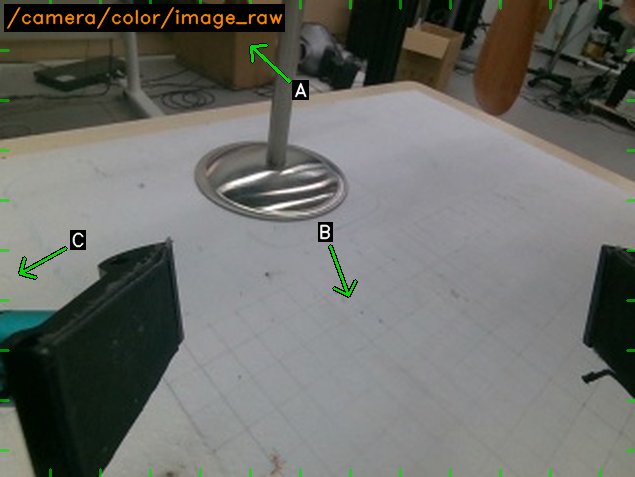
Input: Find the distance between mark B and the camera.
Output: 319 millimetres
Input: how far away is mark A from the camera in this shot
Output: 2166 millimetres
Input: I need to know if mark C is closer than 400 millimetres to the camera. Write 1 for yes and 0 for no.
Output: 1
